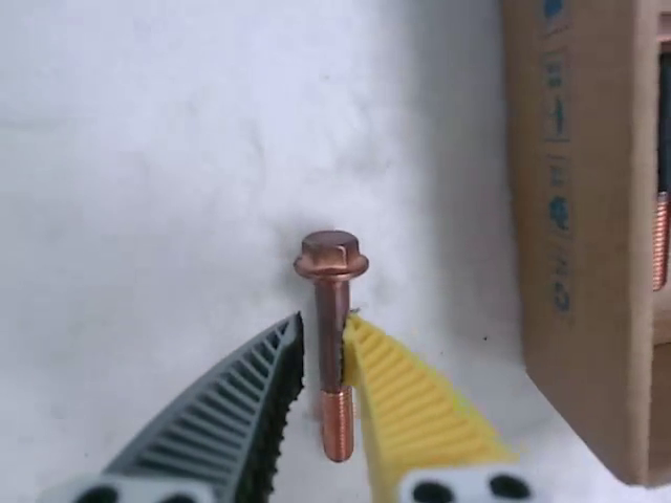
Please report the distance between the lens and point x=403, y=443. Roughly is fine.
approx. 3 inches
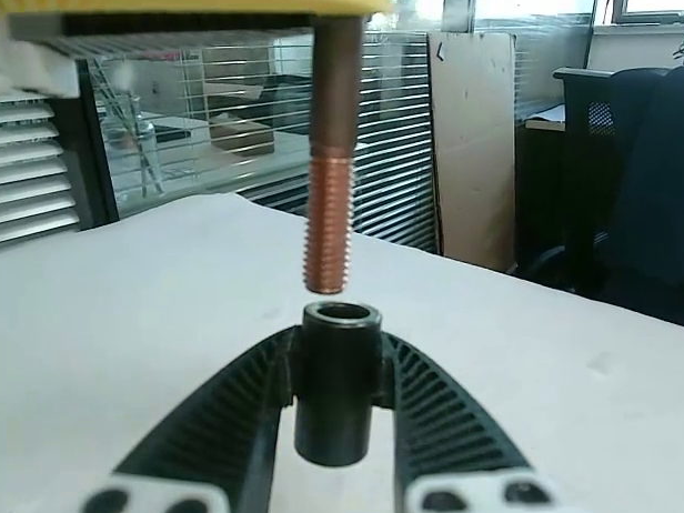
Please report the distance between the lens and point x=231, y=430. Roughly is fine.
approx. 4 inches
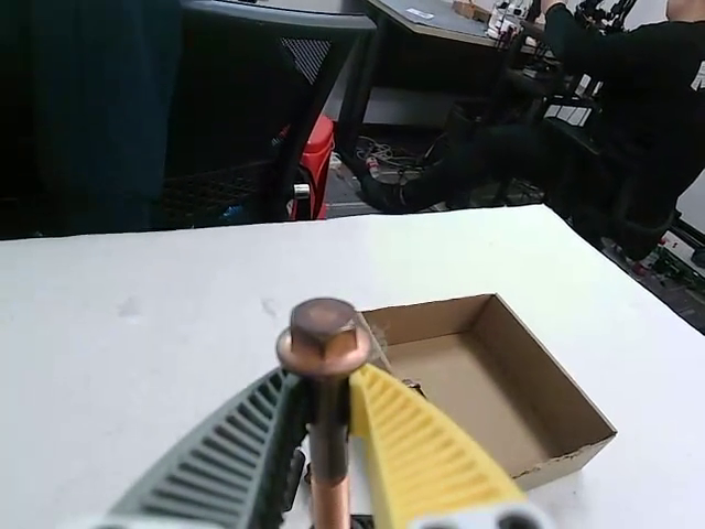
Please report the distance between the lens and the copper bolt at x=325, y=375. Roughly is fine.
approx. 4 inches
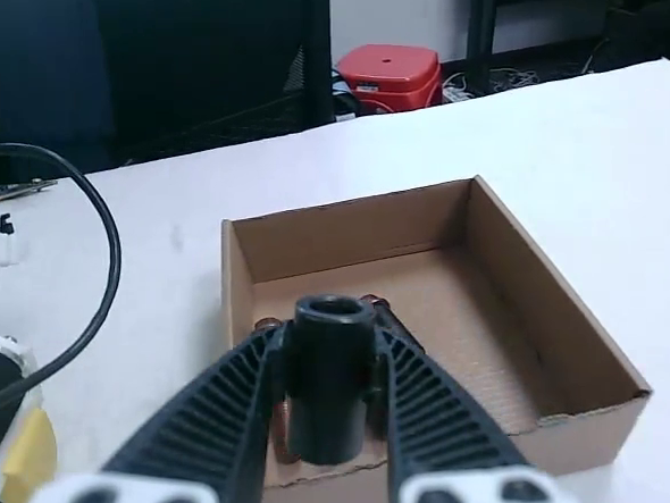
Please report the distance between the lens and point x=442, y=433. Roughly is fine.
approx. 4 inches
